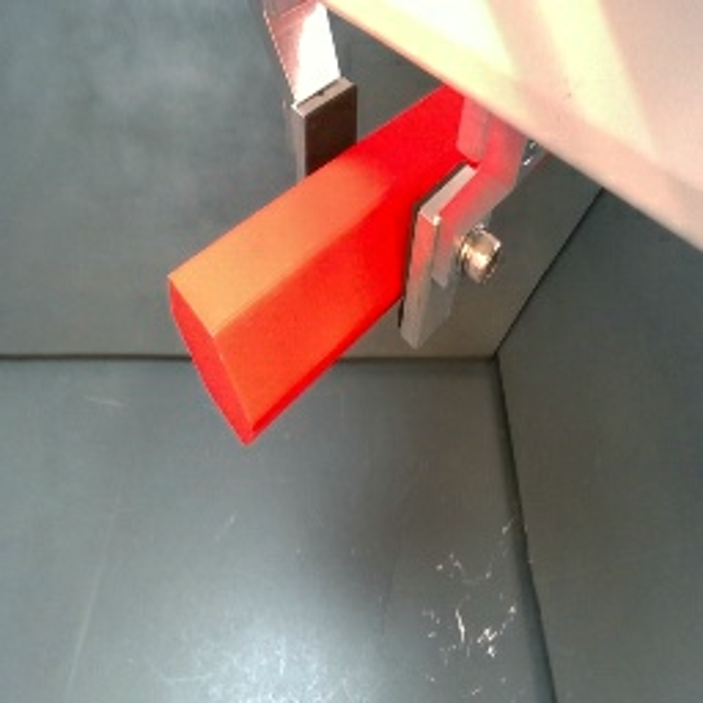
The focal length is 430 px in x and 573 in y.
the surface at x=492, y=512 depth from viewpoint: 25.6 centimeters
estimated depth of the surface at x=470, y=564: 24.3 centimeters
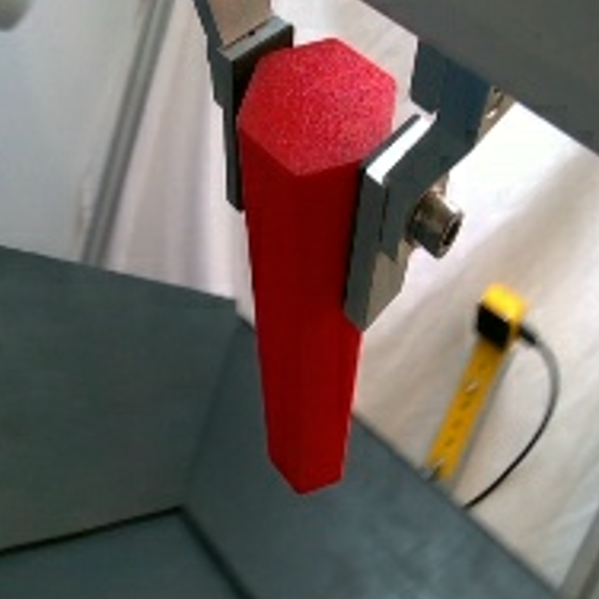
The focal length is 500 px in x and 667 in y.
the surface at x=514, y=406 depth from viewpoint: 60.9 centimeters
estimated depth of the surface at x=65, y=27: 91.1 centimeters
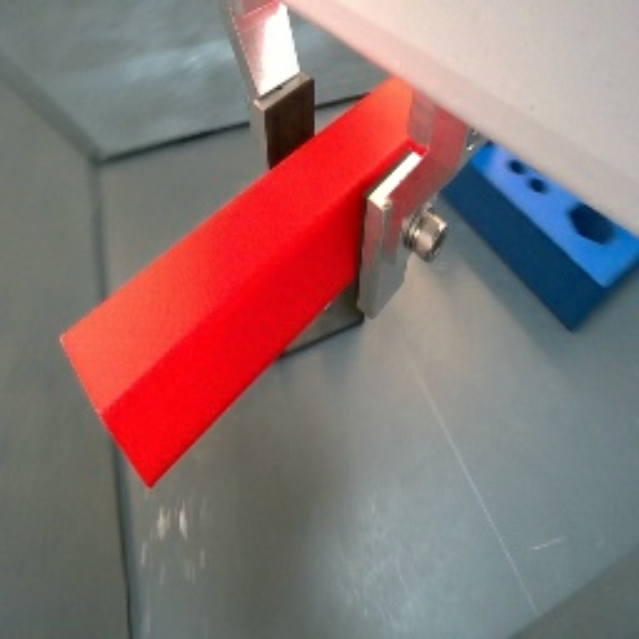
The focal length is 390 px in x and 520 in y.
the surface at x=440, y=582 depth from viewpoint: 26.3 centimeters
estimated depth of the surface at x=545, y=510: 28.8 centimeters
